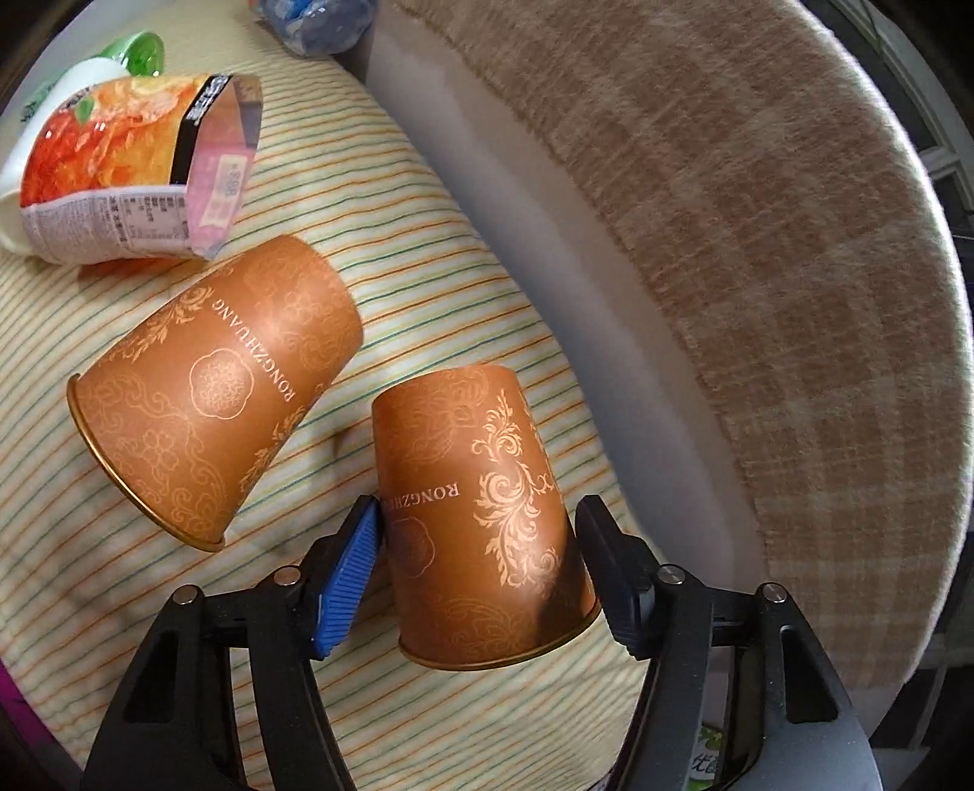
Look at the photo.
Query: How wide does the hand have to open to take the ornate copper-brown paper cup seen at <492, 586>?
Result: The width of the ornate copper-brown paper cup seen at <492, 586> is 2 inches.
